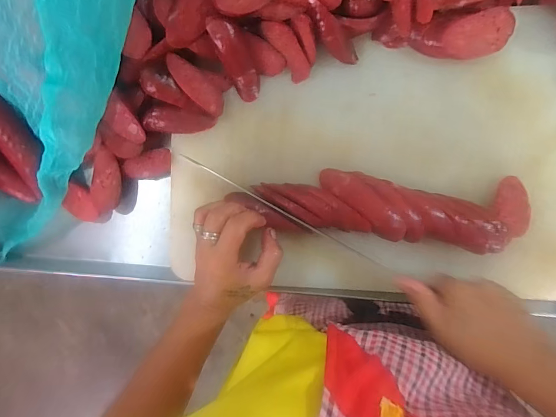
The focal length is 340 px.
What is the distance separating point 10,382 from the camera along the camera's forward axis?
138.0 centimetres

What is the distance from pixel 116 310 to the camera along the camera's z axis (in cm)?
127.8

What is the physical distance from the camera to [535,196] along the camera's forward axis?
34.9cm

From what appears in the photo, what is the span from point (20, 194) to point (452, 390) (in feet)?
1.650

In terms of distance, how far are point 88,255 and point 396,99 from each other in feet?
1.367

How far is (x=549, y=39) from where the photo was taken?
1.114 feet

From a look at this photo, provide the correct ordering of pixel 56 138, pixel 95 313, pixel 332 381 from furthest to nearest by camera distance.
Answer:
pixel 95 313 → pixel 56 138 → pixel 332 381

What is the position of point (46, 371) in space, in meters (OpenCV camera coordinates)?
(-0.913, 0.644, 1.355)

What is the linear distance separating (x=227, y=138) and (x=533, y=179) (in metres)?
0.321

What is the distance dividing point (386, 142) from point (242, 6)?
0.196m

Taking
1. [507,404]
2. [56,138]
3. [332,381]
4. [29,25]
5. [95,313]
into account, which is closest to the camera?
[332,381]

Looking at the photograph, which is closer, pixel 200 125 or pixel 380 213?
pixel 380 213

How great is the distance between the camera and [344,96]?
37.0 cm

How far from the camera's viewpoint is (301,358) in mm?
252

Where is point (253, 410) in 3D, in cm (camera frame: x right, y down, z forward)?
(-1.5, 12.5, 21.3)

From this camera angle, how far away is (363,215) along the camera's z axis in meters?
0.344

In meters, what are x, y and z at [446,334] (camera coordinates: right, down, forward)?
(0.148, 0.111, 0.304)

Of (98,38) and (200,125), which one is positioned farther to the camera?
(200,125)

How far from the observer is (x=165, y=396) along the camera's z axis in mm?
333

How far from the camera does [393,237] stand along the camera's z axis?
1.115 ft

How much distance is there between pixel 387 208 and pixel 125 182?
0.303 meters

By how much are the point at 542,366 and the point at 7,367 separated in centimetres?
177.6

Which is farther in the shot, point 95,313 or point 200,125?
point 95,313
